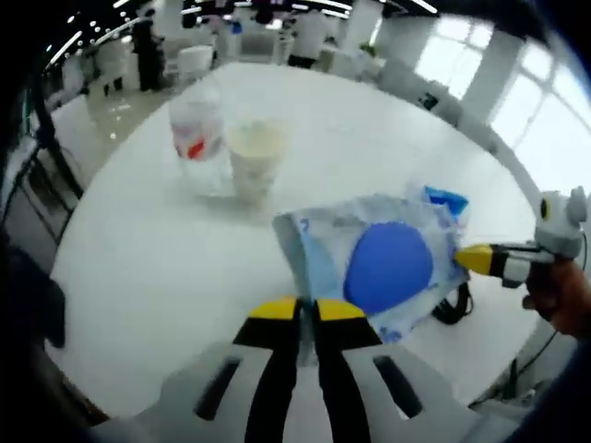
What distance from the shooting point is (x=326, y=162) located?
319mm

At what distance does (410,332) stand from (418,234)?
11.9 cm

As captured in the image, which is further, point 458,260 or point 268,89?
point 268,89

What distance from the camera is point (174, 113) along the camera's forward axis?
138 mm

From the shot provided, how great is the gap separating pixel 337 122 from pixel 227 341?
46.8cm

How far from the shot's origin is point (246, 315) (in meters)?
0.165

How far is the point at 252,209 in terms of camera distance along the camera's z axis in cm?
23.6

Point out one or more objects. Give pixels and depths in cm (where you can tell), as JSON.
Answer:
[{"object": "tissue pack", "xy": [373, 262], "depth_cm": 14.4}, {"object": "bottle", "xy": [199, 139], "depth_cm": 16.3}, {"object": "black cable", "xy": [452, 305]}, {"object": "paper cup", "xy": [255, 157], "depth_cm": 17.5}, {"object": "blue wipes packet", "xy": [446, 197], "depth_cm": 27.7}]

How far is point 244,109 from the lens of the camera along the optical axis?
15.22 inches

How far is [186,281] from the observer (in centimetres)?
16.8

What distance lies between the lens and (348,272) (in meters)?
0.137

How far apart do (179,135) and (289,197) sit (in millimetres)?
157

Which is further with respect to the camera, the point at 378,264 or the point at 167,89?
the point at 167,89

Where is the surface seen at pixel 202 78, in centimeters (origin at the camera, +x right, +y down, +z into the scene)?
(-9.2, -12.7, 12.9)

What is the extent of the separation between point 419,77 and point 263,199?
2.795 meters

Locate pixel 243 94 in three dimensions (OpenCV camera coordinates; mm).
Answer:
(-163, -336, 442)

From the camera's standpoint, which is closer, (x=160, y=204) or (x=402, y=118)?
(x=160, y=204)

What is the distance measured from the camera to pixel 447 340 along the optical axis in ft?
0.569
